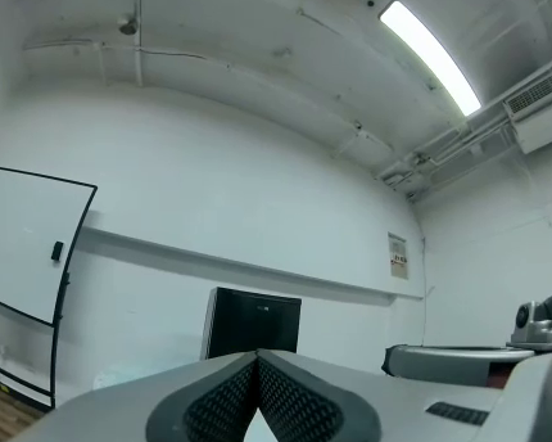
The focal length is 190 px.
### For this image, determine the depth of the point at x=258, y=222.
It's about 149.3 cm away.

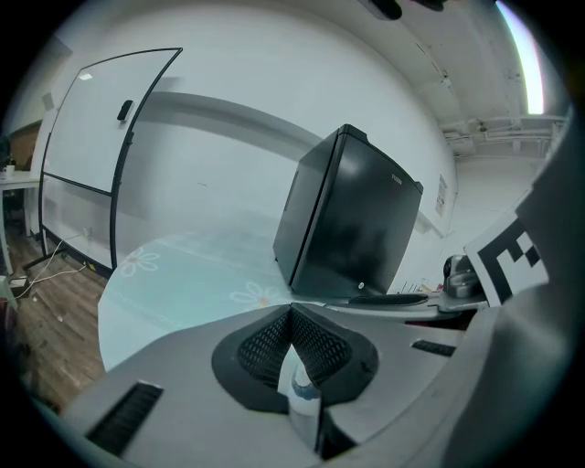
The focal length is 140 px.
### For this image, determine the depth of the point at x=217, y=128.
It's about 66.4 cm away.

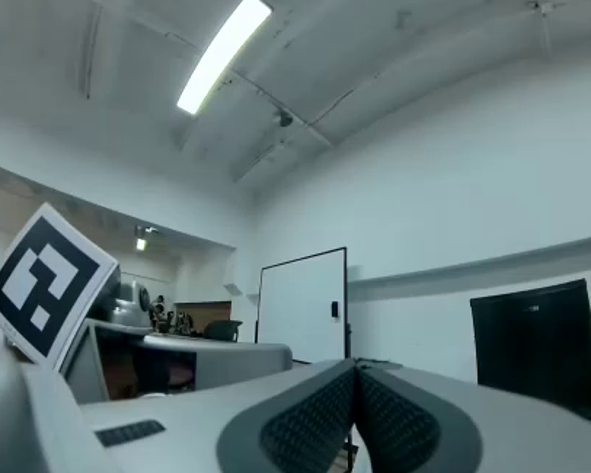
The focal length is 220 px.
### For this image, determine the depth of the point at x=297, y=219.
It's about 247.8 cm away.

